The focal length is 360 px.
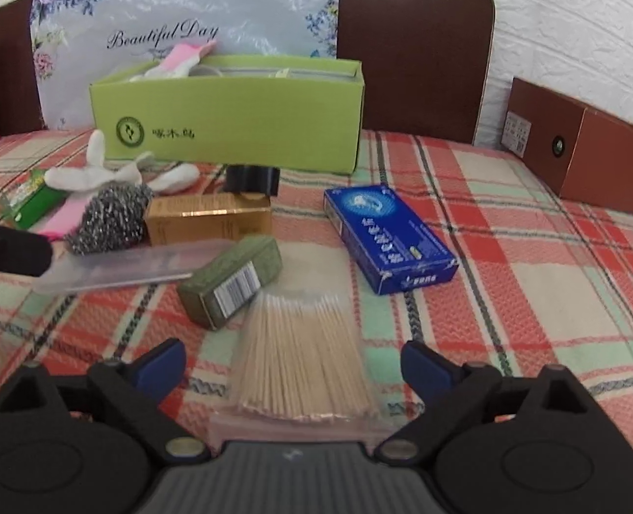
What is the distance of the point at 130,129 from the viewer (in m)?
0.324

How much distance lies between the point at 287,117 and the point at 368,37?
0.211 metres

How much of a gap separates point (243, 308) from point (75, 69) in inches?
19.99

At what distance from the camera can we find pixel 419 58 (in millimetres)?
420

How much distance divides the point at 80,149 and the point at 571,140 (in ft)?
1.900

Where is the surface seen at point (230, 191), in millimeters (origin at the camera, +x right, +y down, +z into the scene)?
(-59, -46, 244)

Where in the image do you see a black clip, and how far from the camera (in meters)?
(252,179), 0.237 meters

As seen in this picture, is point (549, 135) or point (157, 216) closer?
point (157, 216)

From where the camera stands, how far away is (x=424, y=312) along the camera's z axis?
8.24 inches

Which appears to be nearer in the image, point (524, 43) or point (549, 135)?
point (549, 135)

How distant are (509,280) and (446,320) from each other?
76 millimetres

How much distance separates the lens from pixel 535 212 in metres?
0.321

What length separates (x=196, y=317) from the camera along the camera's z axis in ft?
0.594

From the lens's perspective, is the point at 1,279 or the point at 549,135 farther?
the point at 549,135

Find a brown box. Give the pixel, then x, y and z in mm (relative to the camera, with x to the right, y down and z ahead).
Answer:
(595, 152), at (318, -115, 310)

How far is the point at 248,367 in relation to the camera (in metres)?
0.163

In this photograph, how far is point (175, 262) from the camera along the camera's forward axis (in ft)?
0.722

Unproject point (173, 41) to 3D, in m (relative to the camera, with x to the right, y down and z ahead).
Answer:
(-0.191, -0.296, 0.409)

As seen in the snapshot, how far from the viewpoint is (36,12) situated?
0.349 m
